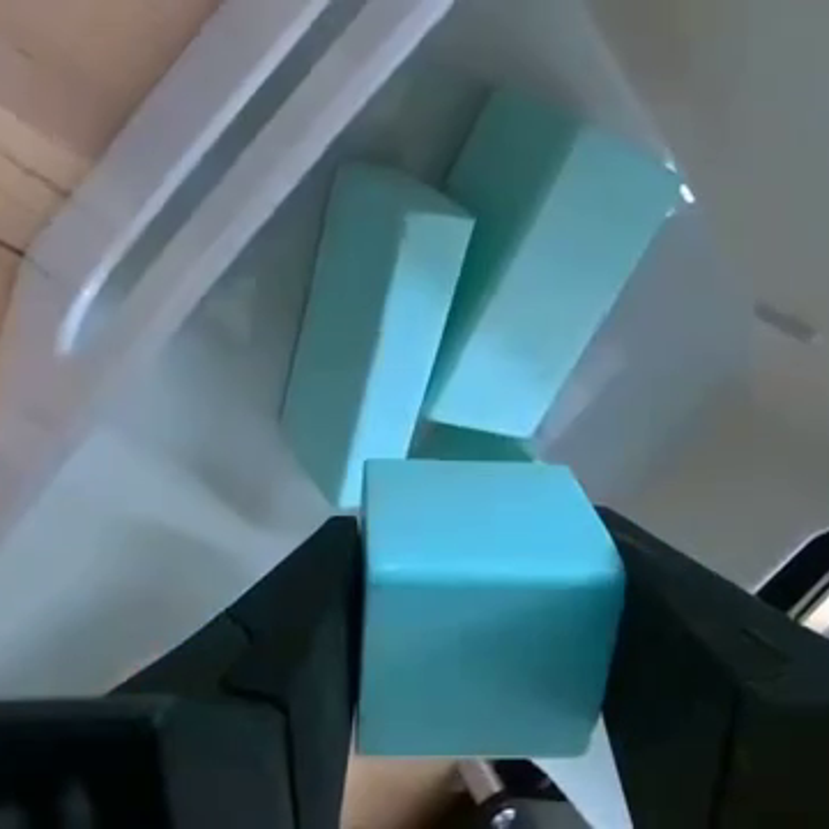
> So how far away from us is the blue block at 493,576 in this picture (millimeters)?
Approximately 85 mm.
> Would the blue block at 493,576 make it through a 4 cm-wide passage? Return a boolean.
true
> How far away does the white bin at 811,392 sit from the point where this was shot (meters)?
That's 0.216 m.
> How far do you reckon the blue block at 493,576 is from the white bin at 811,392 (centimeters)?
I'd say 17.3 cm.
